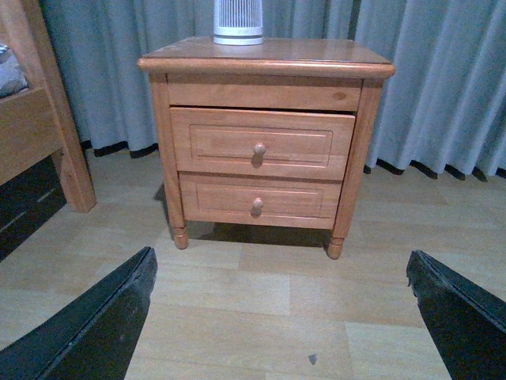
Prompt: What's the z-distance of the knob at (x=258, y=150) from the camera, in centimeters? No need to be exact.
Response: 64 cm

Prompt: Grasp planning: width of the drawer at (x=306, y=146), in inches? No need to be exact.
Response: 5 in

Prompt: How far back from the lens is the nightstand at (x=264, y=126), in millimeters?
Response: 618 mm

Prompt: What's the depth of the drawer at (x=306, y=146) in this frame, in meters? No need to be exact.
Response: 0.63 m

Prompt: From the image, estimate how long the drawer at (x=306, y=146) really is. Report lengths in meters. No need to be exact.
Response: 0.35 m

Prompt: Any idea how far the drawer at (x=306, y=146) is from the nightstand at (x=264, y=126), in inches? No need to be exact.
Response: 4 in

